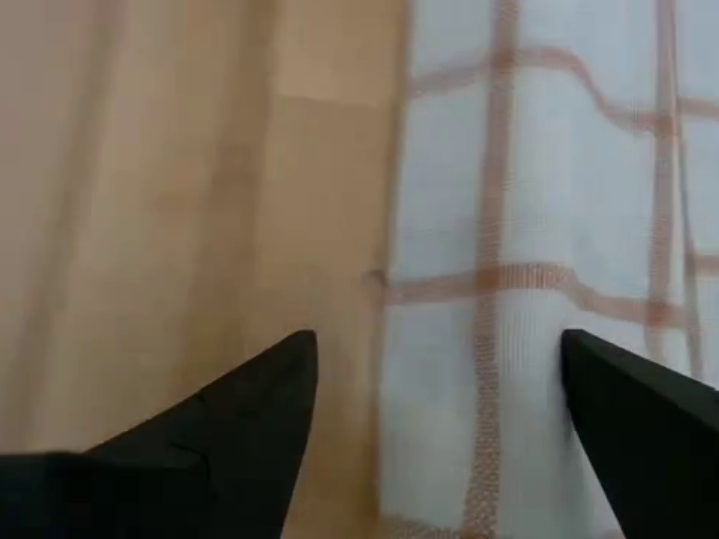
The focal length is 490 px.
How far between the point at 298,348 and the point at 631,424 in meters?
0.06

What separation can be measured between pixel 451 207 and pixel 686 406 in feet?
0.24

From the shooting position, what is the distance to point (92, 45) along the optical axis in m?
0.14

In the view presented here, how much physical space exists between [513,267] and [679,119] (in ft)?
0.30

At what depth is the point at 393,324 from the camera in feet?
0.41

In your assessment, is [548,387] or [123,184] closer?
[548,387]

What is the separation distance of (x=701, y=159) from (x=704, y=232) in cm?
2.6

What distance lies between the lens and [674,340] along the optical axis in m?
0.13

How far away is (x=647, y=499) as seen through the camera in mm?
73

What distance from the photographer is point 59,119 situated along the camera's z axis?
133 millimetres

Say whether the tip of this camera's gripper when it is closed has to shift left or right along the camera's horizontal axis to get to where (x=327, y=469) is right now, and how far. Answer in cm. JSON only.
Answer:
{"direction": "left", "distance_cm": 2.7}

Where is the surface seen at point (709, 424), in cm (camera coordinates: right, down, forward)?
(4.6, 2.1, 6.0)

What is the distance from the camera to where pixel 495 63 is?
0.13m

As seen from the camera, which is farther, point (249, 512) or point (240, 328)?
point (240, 328)

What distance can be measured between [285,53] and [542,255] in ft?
0.31

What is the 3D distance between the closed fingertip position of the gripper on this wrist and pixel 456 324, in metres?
0.01

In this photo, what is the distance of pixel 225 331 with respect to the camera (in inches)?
4.95

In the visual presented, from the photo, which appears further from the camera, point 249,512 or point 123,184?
point 123,184

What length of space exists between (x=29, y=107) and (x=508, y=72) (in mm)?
126

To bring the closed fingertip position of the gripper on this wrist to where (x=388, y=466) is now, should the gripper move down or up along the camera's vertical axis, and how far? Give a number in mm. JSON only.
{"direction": "down", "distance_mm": 28}

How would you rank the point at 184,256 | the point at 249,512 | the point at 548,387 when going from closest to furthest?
the point at 249,512 → the point at 548,387 → the point at 184,256

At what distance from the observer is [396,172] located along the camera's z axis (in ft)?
0.45

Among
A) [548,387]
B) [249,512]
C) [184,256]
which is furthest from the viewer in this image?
[184,256]

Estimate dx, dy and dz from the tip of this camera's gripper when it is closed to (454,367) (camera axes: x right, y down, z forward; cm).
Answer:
(0.3, 0.4, 0.6)

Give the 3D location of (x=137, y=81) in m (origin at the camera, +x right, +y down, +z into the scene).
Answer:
(-0.060, -0.051, 0.137)

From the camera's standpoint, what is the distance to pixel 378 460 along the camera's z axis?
11.7 cm

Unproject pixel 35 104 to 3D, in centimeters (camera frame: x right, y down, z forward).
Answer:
(-8.4, -4.3, 13.3)
